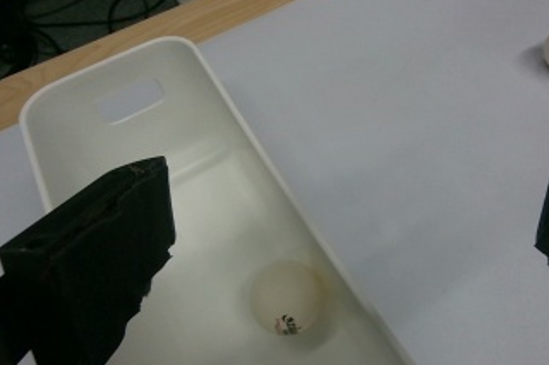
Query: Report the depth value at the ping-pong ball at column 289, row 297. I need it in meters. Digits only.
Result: 0.224
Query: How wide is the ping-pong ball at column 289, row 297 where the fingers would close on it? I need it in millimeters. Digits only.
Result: 46
